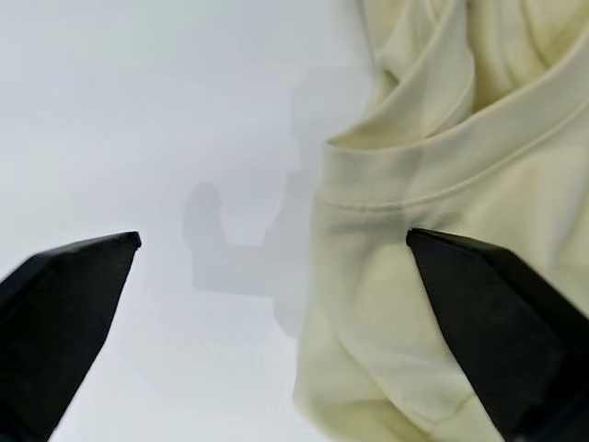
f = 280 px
### In the actual world, pixel 262,280 is how far from pixel 481,324? Roughly is fine.
4 inches

### Distance of pixel 412,219 from the lens? Roughly is fine.
4 inches

### Pixel 262,280 closer than pixel 481,324? (yes/no)
No

